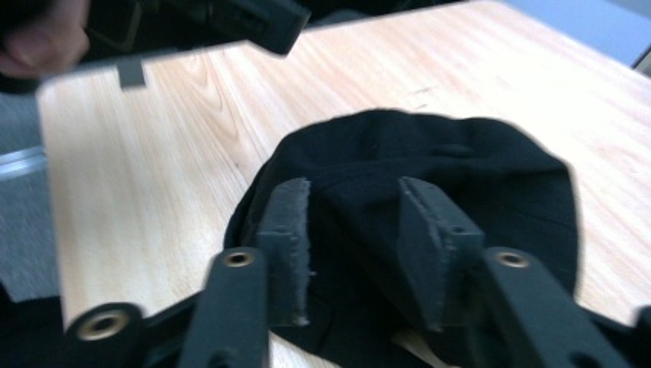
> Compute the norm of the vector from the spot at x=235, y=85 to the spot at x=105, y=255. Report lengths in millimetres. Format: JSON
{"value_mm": 183}
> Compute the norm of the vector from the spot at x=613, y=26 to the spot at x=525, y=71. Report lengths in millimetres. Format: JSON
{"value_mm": 1079}
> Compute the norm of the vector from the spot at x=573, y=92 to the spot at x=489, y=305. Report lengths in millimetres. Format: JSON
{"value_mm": 396}
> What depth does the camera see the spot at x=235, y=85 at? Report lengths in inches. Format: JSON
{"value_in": 12}
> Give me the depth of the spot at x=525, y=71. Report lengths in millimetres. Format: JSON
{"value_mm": 380}
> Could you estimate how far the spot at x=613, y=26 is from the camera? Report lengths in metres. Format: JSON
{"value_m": 1.09}
